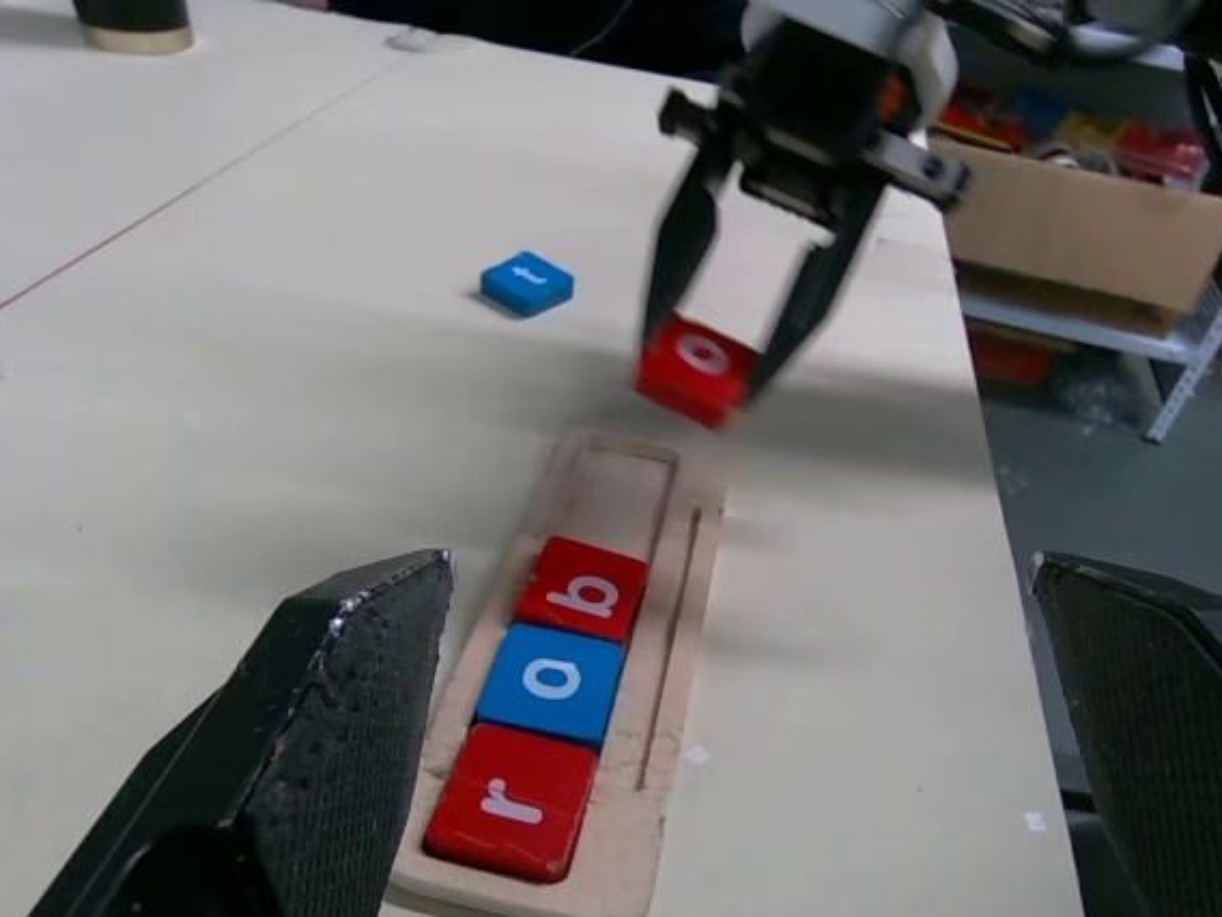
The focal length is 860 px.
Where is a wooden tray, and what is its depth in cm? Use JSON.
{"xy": [627, 487], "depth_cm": 29.8}
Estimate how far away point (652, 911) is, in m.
0.19
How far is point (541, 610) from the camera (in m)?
0.24
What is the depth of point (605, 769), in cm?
21.3
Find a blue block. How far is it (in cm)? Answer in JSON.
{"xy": [528, 285], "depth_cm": 38.7}
